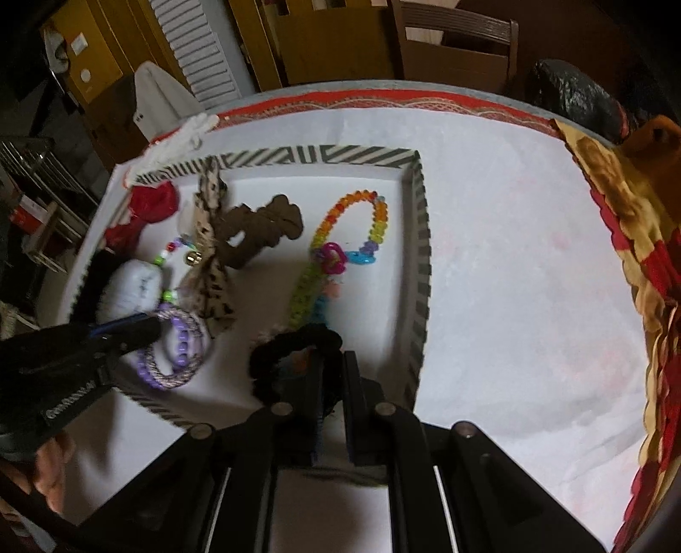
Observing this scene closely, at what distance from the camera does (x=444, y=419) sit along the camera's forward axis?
13.5 centimetres

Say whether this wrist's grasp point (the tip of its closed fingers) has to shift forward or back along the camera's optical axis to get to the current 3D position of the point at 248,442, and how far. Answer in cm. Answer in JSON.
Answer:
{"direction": "back", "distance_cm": 6.7}

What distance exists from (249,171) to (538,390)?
1.018 feet

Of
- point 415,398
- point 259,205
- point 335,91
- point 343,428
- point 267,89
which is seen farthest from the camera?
point 267,89

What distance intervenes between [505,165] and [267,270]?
0.270m

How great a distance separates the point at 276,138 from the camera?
27.6cm

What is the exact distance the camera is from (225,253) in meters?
0.181

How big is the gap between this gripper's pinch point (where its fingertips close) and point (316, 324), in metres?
0.028

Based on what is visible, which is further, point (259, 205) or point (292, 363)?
point (259, 205)

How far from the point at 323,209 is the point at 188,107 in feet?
2.839

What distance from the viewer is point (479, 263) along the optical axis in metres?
0.172

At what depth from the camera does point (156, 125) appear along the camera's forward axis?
62.3cm

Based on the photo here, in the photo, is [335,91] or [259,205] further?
[335,91]

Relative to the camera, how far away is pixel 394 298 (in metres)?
0.169

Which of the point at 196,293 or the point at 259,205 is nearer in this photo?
the point at 196,293

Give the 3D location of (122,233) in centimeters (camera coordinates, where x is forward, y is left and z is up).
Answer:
(22.3, 23.5, 6.5)

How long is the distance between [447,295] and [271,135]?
0.277 metres

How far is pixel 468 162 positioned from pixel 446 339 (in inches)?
7.44

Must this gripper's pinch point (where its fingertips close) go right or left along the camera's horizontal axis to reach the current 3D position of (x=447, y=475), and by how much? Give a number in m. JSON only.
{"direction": "right", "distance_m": 0.035}

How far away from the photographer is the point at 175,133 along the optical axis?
339 mm

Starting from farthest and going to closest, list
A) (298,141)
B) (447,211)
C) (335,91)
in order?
(335,91)
(298,141)
(447,211)

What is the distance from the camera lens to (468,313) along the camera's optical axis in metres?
0.159

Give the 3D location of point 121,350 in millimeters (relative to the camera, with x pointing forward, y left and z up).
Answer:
(117, 125, -36)

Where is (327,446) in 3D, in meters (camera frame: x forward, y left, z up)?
(0.137, 0.001, -0.093)

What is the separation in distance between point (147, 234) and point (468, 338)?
1.067ft

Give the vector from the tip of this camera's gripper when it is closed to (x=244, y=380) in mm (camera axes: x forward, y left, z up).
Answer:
(32, 58, -23)

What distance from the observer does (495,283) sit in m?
0.164
